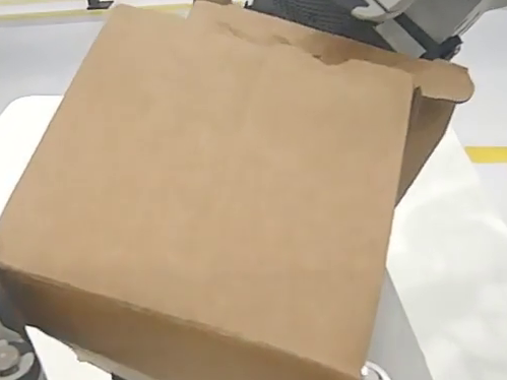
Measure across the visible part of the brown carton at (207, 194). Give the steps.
True size ≈ 8.0 cm
Endpoints: (47, 131), (384, 265)
Size in the image = √((384 - 47)² + (265 - 131)²) = 363 px
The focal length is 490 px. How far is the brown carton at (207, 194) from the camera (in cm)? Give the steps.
Distance = focal length × true size / size in the image = 490 × 8.0 / 363 = 10.8 cm
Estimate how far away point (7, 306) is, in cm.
9.7
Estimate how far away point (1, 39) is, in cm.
273.6
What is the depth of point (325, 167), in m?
0.10
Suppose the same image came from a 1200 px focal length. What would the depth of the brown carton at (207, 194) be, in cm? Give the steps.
Distance = focal length × true size / size in the image = 1200 × 8.0 / 363 = 26.4 cm
